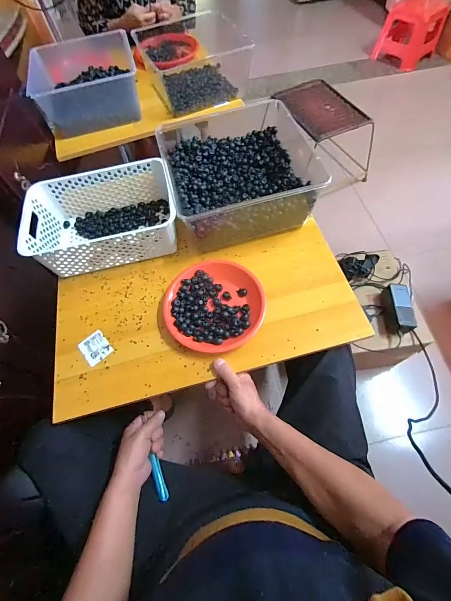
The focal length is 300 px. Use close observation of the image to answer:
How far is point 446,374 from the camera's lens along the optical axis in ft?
3.23

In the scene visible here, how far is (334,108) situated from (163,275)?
1066mm

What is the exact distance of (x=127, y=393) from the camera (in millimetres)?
542

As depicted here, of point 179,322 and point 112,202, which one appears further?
point 112,202

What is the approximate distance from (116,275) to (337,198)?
3.636 ft

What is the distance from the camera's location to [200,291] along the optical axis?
0.61m

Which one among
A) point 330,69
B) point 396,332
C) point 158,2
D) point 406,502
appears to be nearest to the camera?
point 396,332

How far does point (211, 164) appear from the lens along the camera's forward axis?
69.3cm

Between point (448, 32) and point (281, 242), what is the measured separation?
7.279 feet

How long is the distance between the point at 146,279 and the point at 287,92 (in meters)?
1.10

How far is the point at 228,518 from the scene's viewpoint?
417 millimetres

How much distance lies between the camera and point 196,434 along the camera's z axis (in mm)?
975

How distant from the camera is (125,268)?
2.173ft

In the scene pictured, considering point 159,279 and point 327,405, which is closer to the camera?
point 327,405

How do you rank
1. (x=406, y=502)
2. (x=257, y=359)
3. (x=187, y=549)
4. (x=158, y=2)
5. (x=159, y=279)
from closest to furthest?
(x=187, y=549)
(x=257, y=359)
(x=159, y=279)
(x=406, y=502)
(x=158, y=2)

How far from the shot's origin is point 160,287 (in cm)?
63.6

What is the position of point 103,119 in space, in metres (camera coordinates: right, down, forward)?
(-0.384, -0.571, 0.915)

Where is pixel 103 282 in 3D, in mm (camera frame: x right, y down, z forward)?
(-267, -42, 655)

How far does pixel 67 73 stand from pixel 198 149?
69.4 centimetres

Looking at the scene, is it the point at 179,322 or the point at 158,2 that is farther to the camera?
the point at 158,2

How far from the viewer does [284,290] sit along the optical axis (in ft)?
1.99

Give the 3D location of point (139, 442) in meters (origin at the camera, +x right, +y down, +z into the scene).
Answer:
(-0.150, 0.245, 0.534)

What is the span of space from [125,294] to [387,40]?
7.740 feet
